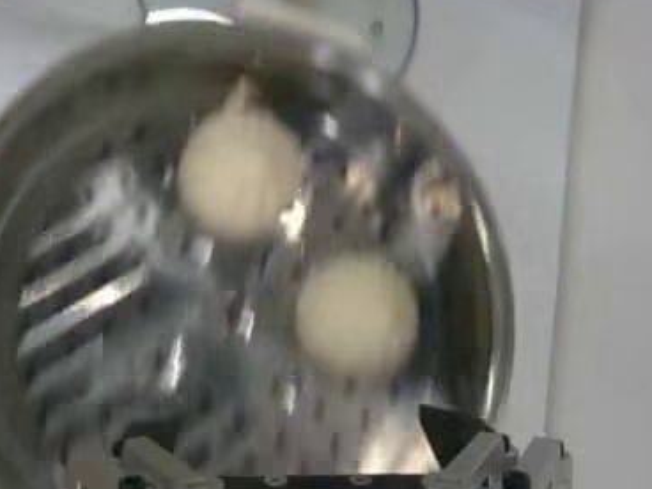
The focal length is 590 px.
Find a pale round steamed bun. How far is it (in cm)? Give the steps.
Position in the image: (357, 307)
Endpoints: (296, 315), (417, 315)
Apparent size = 417 - 296 = 121 px
Actual size ~ 7.1 cm
Distance from the camera = focal length * actual size / apparent size = 590 * 7.1 / 121 = 34.6 cm
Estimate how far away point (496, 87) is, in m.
0.61
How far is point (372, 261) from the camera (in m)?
0.35
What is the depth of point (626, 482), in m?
0.54
